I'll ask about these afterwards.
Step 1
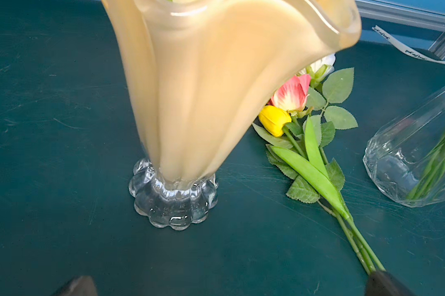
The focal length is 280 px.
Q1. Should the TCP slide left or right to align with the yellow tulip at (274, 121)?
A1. Right

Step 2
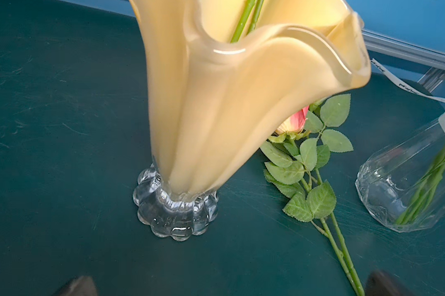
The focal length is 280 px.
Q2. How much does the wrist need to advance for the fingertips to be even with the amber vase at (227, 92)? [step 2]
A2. Approx. 6.4 cm

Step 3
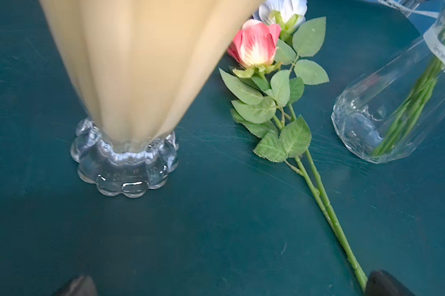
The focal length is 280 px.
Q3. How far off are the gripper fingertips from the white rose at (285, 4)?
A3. Approx. 34.7 cm

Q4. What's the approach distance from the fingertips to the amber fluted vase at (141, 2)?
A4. Approx. 3.0 cm

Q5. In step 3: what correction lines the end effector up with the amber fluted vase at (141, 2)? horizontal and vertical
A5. 2.8 cm left; 7.8 cm up

